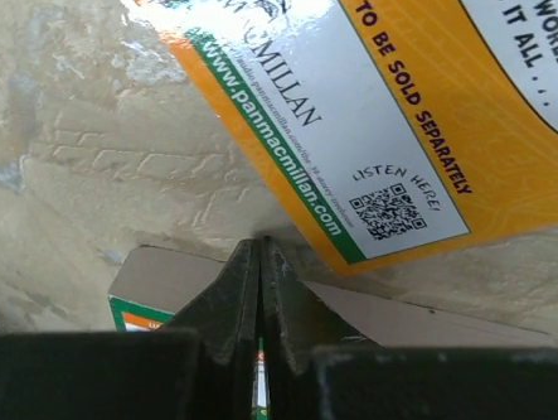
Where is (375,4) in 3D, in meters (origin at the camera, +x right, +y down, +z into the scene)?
(0.015, -0.032, 0.077)

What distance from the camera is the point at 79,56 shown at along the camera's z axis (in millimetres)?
128

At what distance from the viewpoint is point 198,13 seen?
86 millimetres

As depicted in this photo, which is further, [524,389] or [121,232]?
[121,232]

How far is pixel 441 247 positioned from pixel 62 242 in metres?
0.139

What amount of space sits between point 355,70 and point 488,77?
0.021 m

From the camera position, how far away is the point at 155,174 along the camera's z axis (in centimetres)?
14.6

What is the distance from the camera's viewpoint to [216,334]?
0.077 m

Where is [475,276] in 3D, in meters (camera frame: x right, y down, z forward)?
(0.052, 0.018, 0.133)

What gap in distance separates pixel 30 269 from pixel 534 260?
0.182 m

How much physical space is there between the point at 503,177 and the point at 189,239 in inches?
3.90

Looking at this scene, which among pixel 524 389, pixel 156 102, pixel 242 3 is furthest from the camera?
pixel 156 102

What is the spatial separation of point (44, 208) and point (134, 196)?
42 millimetres

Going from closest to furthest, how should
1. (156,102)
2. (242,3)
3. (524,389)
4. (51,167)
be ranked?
(524,389) → (242,3) → (156,102) → (51,167)

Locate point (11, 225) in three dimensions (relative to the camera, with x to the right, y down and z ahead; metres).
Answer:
(-0.102, 0.006, 0.186)

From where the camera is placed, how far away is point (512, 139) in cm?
8.4

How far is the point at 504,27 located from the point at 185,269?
116 millimetres

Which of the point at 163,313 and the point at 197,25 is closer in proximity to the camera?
the point at 197,25

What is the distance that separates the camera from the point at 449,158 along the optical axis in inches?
3.52

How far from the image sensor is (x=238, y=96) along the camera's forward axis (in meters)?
0.095

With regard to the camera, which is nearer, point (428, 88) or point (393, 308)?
point (428, 88)

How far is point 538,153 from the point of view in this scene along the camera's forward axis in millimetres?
84

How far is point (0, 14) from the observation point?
5.02 inches
